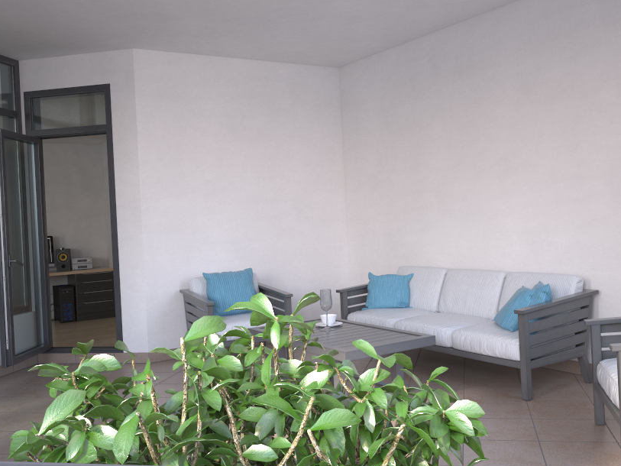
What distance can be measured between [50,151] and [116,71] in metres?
4.73

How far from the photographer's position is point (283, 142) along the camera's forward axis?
7.06 m

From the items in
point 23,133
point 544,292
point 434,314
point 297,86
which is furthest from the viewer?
point 297,86

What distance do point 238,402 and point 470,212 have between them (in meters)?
5.07

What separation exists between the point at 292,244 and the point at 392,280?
1.36 metres

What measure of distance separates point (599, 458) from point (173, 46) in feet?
15.9

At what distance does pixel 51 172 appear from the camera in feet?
34.4

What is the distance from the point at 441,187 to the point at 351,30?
162 centimetres

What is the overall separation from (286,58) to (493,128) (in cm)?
237

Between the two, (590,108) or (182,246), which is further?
(182,246)

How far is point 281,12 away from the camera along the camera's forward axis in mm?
5338

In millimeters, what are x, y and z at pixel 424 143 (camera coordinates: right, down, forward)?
(1069, -843, 6320)

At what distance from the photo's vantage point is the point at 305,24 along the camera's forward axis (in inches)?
225

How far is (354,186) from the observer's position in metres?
7.30

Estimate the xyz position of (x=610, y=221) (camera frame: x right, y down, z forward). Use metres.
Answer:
(2.11, -0.08, 4.72)

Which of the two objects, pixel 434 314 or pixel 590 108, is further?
pixel 434 314

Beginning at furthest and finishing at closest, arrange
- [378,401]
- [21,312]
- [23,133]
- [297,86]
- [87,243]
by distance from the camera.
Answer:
[87,243] > [297,86] > [23,133] > [21,312] > [378,401]

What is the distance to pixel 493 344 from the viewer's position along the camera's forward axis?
4629mm

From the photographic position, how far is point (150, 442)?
2.45 ft

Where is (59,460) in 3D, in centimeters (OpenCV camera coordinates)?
(-27, 25, 75)

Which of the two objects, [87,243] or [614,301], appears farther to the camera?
[87,243]

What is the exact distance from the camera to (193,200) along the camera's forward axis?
653cm

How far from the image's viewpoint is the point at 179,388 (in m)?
5.28
